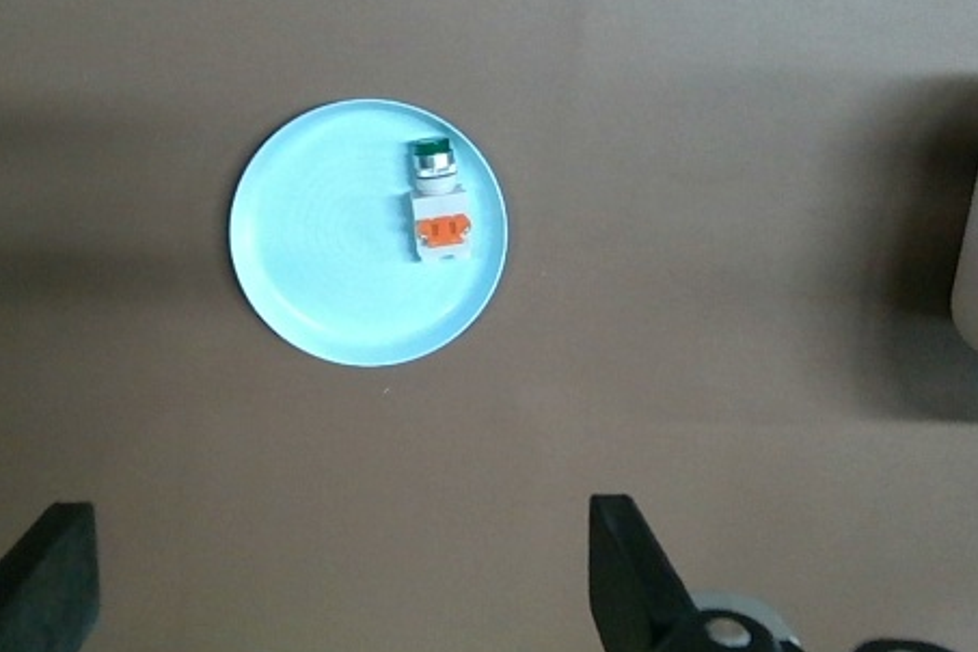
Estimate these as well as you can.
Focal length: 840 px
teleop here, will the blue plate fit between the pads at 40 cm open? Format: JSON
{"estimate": true}

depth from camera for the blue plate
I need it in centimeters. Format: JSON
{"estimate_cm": 57.0}

